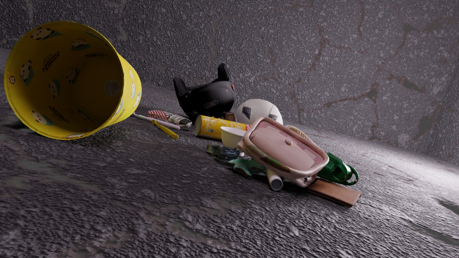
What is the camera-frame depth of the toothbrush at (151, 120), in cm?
108.7
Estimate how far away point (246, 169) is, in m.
0.740
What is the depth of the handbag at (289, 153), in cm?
71.2
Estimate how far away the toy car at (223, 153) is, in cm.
82.9
